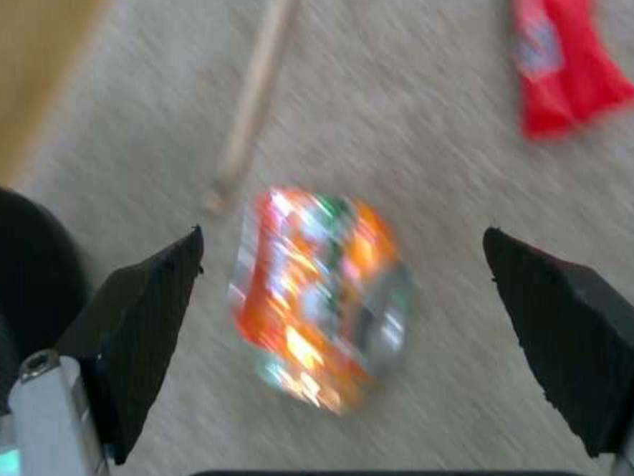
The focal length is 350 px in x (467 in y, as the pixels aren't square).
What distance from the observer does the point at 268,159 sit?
0.28 meters

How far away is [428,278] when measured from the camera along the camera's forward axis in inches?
8.32

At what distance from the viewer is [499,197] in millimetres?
208

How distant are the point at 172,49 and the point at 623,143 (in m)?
0.40

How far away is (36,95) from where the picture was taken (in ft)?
1.38

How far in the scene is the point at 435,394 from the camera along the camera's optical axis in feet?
0.64

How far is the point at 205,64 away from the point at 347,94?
0.16 m

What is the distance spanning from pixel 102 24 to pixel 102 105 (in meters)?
0.12

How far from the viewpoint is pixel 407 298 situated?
0.21 m

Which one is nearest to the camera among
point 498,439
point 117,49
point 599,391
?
point 599,391

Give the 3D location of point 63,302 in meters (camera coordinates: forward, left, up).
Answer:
(0.273, 0.202, -0.039)

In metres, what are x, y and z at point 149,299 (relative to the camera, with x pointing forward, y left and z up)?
(0.089, 0.043, -0.012)

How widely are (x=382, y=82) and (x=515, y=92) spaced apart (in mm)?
90

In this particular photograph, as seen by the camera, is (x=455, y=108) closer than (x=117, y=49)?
Yes

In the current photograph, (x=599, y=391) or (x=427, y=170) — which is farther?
(x=427, y=170)

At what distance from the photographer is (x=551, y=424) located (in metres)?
0.17

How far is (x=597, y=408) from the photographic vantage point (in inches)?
3.02

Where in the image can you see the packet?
(321, 293)
